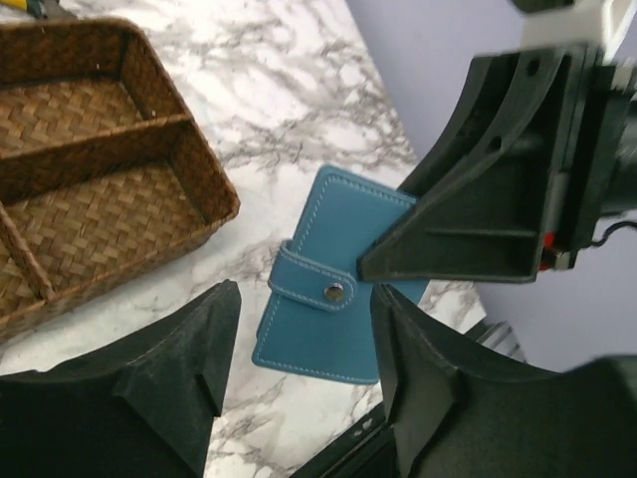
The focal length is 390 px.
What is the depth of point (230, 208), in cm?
33.7
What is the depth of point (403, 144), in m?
0.637
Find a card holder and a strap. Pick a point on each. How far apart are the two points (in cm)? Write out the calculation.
Card holder: at (315, 328), depth ≈ 19.4 cm
Strap: at (315, 284), depth ≈ 18.3 cm
Difference across the image ≈ 2.3 cm
Depth difference = 19.4 - 18.3 = 1.1 cm
Total distance = √(difference across the image² + depth difference²) = √(2.3² + 1.1²) = 2.5 cm
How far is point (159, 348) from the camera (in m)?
0.084
